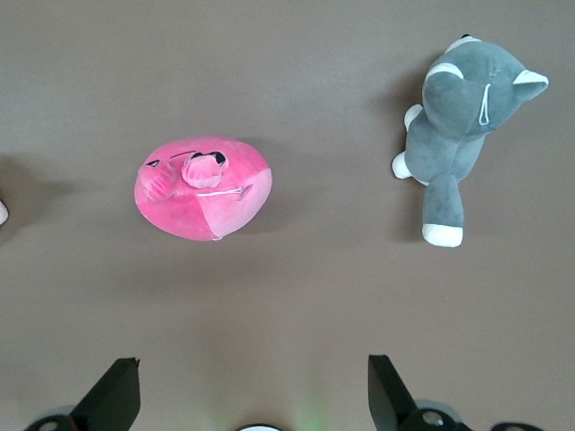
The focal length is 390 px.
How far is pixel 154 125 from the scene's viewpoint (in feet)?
1.99

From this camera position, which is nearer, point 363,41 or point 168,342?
point 363,41

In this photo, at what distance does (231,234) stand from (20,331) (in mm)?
428

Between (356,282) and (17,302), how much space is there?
59.6 centimetres

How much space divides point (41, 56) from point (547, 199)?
82.4cm

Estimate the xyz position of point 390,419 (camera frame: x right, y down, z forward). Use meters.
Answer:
(0.032, 0.063, 0.119)

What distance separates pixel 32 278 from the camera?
66.1cm

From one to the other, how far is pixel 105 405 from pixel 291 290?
0.55 meters

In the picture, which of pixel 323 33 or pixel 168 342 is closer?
pixel 323 33

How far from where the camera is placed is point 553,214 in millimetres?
634

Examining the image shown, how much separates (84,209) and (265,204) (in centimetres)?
30.1

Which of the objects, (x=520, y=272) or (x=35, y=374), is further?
(x=35, y=374)

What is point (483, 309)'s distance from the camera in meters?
0.67

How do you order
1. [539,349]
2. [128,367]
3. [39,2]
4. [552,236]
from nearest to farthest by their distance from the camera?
[128,367] → [39,2] → [552,236] → [539,349]

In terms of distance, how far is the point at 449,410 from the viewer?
0.71m

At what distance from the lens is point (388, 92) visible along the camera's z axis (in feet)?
1.95

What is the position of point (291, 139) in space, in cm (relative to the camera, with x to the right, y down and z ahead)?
(0.5, -11.9, 61.1)

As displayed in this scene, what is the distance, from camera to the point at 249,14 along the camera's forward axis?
1.880 ft

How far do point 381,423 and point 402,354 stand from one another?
613 mm

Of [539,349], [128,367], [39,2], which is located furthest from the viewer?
[539,349]

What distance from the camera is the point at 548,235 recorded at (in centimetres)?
64.1

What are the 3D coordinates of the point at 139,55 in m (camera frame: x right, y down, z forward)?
(-0.225, -0.242, 0.585)

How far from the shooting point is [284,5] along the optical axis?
0.57m
